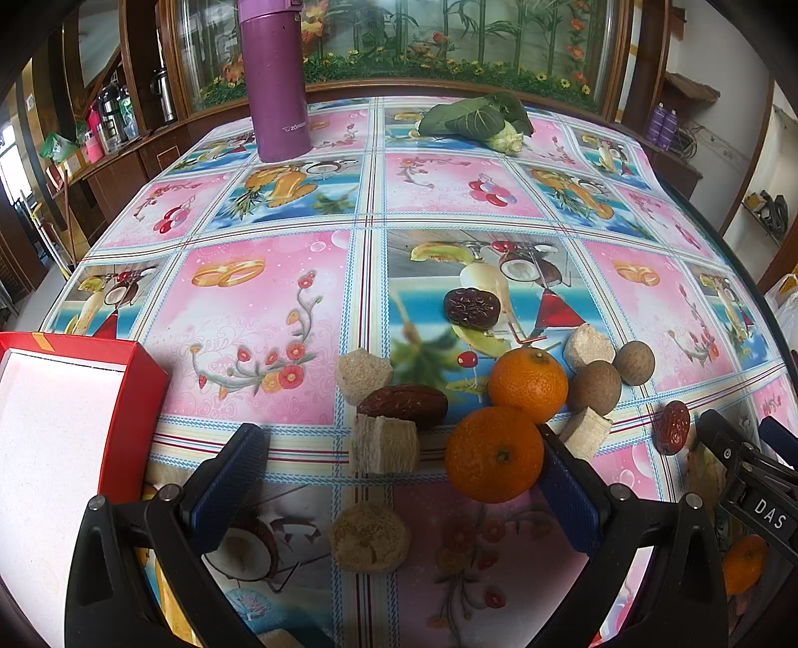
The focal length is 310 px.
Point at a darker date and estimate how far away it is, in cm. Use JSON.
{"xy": [472, 308], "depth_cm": 13.7}
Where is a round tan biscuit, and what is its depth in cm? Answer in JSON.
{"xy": [368, 537], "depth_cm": 7.9}
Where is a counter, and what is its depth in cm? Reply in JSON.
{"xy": [280, 319], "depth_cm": 14.9}
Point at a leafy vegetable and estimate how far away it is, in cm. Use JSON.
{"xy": [479, 122], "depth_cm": 28.2}
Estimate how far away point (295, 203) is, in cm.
21.7
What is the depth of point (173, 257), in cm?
18.4
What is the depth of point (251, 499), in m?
0.097
